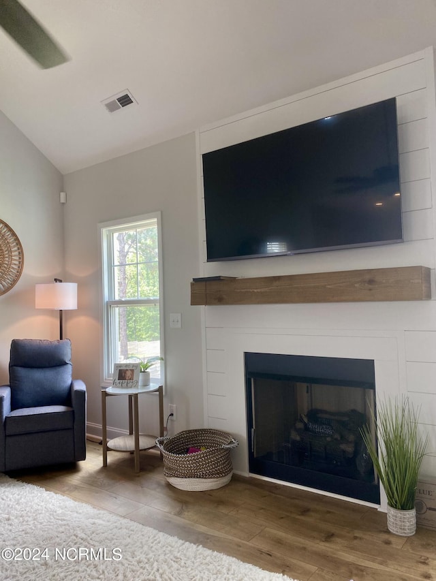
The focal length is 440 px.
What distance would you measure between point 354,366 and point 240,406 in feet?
2.80

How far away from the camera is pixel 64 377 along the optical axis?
353 centimetres

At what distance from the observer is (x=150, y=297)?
3.65 metres

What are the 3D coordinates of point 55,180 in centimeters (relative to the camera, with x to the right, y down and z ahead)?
(-159, -108, 427)

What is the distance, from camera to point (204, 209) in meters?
3.20

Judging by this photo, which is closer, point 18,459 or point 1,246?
point 18,459

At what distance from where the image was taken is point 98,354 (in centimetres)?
395

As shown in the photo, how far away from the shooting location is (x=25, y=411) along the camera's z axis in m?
3.13

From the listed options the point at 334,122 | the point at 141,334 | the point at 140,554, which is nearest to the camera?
the point at 140,554

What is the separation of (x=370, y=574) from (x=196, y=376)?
67.3 inches

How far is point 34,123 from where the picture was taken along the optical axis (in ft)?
12.6

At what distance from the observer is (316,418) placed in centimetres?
274

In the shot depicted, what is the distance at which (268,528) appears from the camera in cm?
224

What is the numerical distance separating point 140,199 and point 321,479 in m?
2.50

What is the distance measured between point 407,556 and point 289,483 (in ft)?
2.96

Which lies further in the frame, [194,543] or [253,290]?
[253,290]

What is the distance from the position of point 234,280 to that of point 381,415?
1.18 m

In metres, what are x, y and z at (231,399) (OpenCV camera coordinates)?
(0.09, 0.76, 3.02)

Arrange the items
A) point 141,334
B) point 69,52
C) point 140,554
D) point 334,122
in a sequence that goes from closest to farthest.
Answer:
point 140,554 → point 334,122 → point 69,52 → point 141,334

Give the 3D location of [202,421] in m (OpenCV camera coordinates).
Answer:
(-0.11, 0.96, 3.19)

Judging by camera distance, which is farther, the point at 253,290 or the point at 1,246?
the point at 1,246

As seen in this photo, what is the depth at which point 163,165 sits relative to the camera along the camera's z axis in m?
3.50

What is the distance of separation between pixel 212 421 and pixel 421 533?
1.45m
